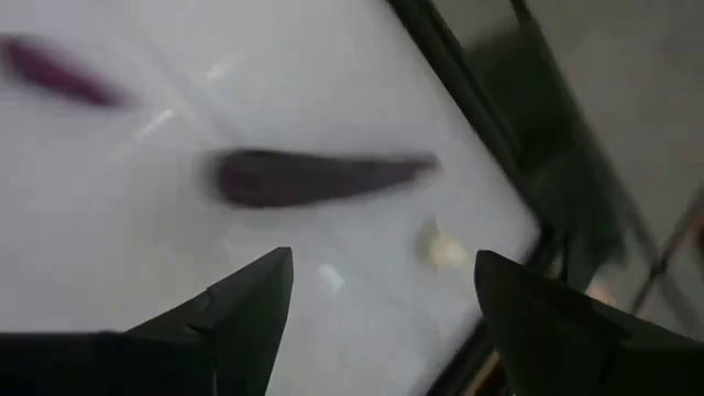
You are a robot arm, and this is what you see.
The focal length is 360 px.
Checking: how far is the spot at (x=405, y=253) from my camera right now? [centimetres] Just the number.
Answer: 30.1
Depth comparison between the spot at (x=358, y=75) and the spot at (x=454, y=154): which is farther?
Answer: spot at (x=454, y=154)
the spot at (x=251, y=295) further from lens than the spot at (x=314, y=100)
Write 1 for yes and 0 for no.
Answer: 0
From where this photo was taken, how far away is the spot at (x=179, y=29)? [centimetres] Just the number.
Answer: 22.3
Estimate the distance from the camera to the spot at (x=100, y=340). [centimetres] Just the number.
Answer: 3.5
